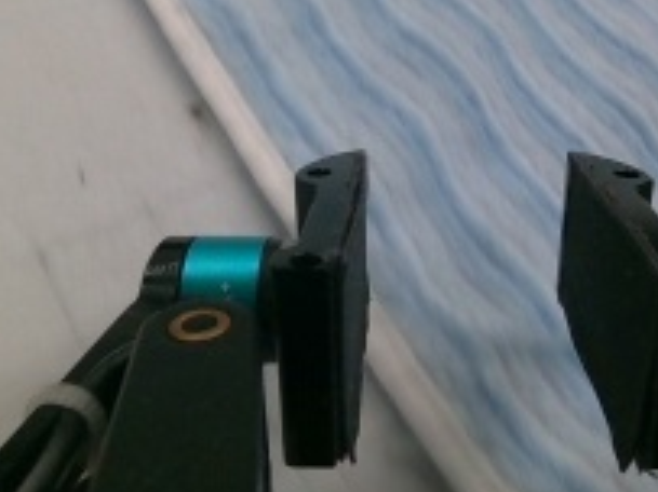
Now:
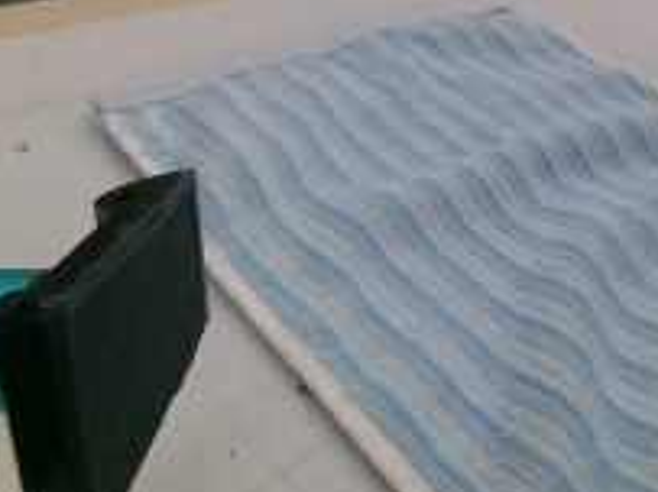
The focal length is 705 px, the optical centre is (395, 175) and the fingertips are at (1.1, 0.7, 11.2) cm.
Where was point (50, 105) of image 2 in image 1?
out of view
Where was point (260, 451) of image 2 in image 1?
[127, 177]
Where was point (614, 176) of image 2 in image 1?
out of view
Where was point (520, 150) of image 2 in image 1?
out of view
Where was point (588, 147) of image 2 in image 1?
out of view
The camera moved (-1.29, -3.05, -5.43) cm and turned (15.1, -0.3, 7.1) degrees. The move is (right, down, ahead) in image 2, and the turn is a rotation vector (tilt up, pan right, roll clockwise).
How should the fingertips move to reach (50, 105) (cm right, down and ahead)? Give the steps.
Same point in image 1: out of view, so can't triangulate
Depth by eye ≈ 29.5 cm
Right of the camera ≈ -14.6 cm
Down from the camera ≈ -3.0 cm
Offset = (right, down, depth) - fingertips = (-14.6, -3.0, 29.5) - (1.1, 0.7, 11.2) = (-15.7, -3.7, 18.3) cm
Between the fingers? no
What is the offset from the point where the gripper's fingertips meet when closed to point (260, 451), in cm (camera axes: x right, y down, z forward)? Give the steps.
Same point in image 1: (127, 177)
Lens distortion: small
Corrected for the turn = (127, 177) rotated by (-15.1, 0.3, -7.1) degrees = (134, 402)
Parallax in x = 134 - 260 = -126 px
Pixels from centre = 134 - 395 = -261 px
Depth = (focal length * move right - pixels from centre * move ahead) / parallax = (705 * (-1.29) - (-261) * (-5.43)) / (-126) = (-909.45 - 1417.23) / (-126) = -2326.68 / (-126) = 18.5 cm
Right of the camera = (x - centre x) * depth / focal length = (260 - 395) * 18.5 / 705 = -3.5 cm
Down from the camera = (y - centre y) * depth / focal length = (451 - 175) * 18.5 / 705 = 7.2 cm
Offset = (right, down, depth) - fingertips = (-3.5, 7.2, 18.5) - (1.1, 0.7, 11.2) = (-4.6, 6.5, 7.3) cm
Between the fingers? no
